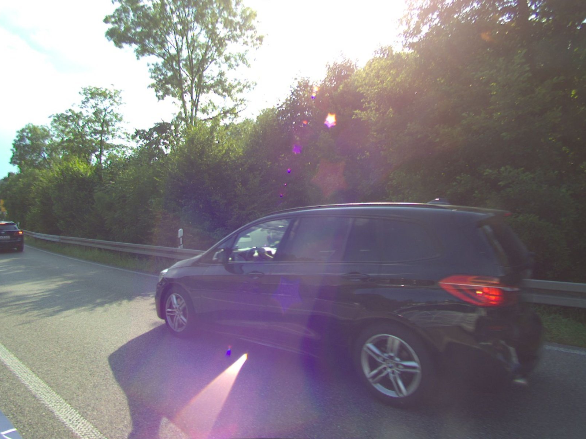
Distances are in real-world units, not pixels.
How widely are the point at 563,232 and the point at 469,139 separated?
18.0 ft

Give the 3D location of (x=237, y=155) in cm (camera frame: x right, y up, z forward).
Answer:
(-189, 212, 1224)

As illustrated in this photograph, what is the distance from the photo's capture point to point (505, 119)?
698 centimetres

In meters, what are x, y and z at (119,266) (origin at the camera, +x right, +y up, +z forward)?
(-5.81, -1.52, 11.90)

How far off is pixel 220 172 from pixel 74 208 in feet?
43.6

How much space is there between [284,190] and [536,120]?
9470 mm

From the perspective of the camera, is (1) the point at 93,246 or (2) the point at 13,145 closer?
(1) the point at 93,246

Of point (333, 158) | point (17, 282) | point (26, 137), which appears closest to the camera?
point (17, 282)

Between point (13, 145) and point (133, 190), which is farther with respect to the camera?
point (13, 145)

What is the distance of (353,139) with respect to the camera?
494 inches

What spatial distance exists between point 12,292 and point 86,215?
12797 millimetres

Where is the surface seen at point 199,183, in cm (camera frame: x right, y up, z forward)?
(-312, 116, 1192)

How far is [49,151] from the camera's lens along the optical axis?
4715 centimetres

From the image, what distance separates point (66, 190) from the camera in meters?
19.7

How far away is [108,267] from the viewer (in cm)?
1166

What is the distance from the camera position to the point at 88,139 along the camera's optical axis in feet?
137

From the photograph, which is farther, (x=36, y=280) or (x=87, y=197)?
(x=87, y=197)

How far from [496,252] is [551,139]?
554cm

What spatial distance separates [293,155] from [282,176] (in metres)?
1.26

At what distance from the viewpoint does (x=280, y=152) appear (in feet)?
47.7

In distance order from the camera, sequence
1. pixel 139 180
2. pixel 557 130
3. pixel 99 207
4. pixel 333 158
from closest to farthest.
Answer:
pixel 557 130, pixel 333 158, pixel 139 180, pixel 99 207

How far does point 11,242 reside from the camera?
15399 mm

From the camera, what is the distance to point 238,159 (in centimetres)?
1266
